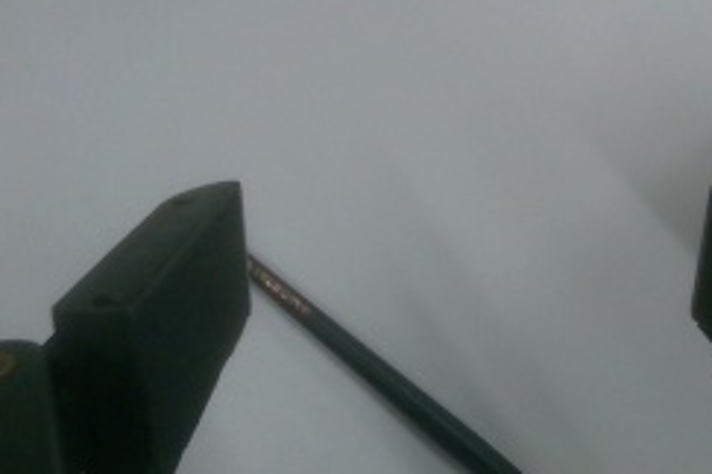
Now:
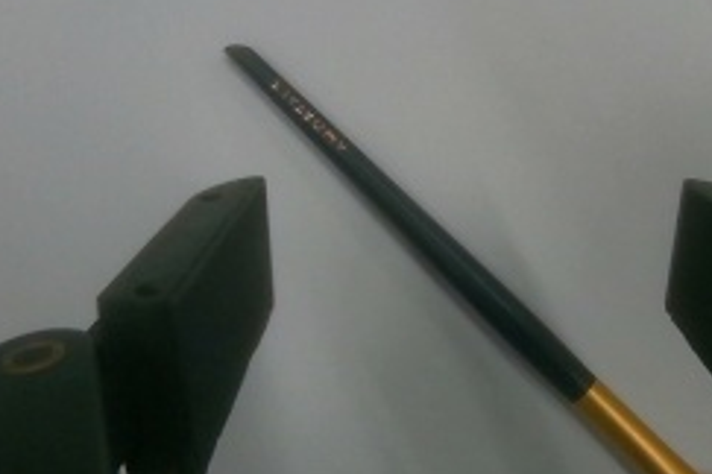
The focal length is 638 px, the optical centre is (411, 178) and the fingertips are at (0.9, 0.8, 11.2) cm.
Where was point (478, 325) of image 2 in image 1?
[431, 448]
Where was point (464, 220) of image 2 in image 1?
[417, 366]
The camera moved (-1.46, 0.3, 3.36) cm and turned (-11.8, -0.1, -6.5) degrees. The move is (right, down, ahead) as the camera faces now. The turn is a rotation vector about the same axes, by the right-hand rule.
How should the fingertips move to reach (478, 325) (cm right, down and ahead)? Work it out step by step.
Same point in image 1: (431, 448)
Lens distortion: small
Without the rotation = (431, 448) rotated by (11.8, 0.1, 6.5) degrees = (409, 304)
Parallax in x = 409 − 478 = -69 px
Pixels from centre = 409 − 411 = -2 px
Depth = (focal length × move right − pixels from centre × move ahead) / parallax = (638 × (-1.46) − (-2) × 3.36) / (-69) = (-931.48 − (-6.72)) / (-69) = -924.76 / (-69) = 13.4 cm
Right of the camera = (x − centre x) × depth / focal length = (478 − 411) × 13.4 / 638 = 1.4 cm
Down from the camera = (y − centre y) × depth / focal length = (325 − 178) × 13.4 / 638 = 3.1 cm
From the fingertips = (right, down, depth) − fingertips = (1.4, 3.1, 13.4) − (0.9, 0.8, 11.2) = (0.5, 2.3, 2.2) cm
Between the fingers? no
